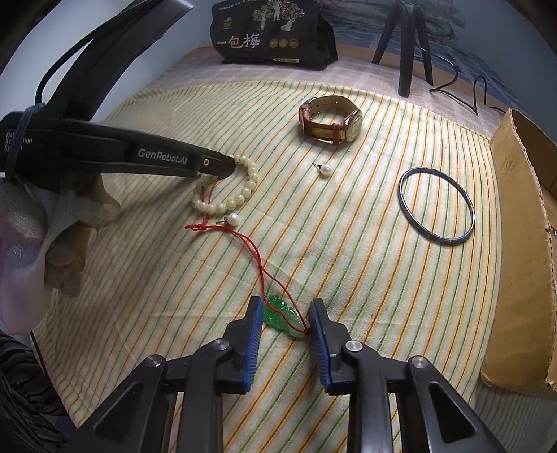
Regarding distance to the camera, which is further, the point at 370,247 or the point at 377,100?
the point at 377,100

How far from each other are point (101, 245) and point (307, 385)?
219mm

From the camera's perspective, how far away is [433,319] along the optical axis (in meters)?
0.10

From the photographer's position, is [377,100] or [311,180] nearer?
[311,180]

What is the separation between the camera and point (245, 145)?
0.640 feet

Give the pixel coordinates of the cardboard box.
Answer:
(523, 210)

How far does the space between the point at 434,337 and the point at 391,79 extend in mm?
340

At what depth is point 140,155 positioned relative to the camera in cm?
7.8

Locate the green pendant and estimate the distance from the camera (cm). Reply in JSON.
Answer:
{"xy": [281, 315], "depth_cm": 11.8}

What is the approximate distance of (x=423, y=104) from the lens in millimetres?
210

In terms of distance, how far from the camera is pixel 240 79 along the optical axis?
0.944 feet

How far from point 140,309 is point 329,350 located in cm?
13.6

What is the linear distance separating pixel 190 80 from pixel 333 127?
1.101 ft

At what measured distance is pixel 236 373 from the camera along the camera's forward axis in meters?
0.06

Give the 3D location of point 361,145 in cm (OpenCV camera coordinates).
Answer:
(7.2, -7.2, 17.6)

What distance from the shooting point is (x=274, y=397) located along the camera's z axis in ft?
0.31

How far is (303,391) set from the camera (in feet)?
0.31

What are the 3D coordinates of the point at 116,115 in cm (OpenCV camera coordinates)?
(-34.0, -24.3, 33.2)

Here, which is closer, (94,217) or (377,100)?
(94,217)
